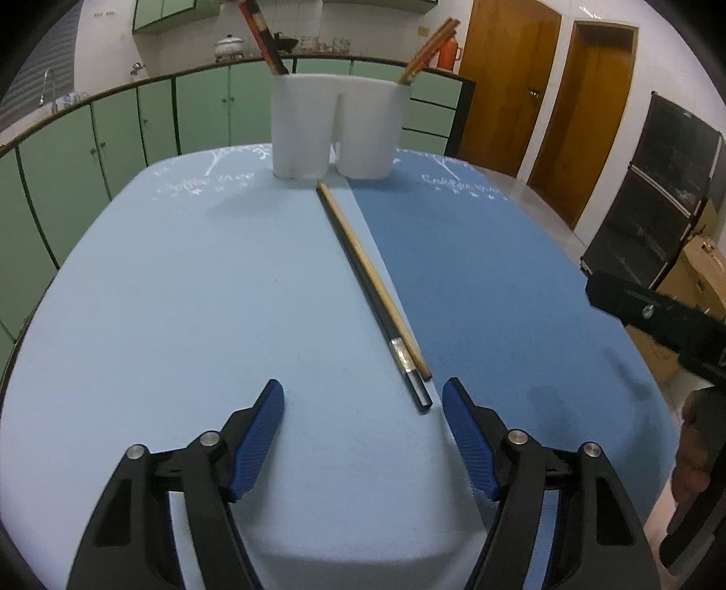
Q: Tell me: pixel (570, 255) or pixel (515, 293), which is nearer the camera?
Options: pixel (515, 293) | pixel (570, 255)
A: pixel (515, 293)
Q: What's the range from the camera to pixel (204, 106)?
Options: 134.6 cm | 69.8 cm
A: 134.6 cm
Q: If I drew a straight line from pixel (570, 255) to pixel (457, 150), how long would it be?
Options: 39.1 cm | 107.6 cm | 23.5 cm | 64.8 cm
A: 107.6 cm
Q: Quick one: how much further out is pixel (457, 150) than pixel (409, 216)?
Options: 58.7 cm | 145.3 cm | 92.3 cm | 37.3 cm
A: 145.3 cm
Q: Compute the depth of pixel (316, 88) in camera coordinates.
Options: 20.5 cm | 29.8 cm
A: 20.5 cm
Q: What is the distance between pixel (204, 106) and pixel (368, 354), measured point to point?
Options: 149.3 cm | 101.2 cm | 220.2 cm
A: 220.2 cm
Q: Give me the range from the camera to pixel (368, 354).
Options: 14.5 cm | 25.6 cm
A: 14.5 cm
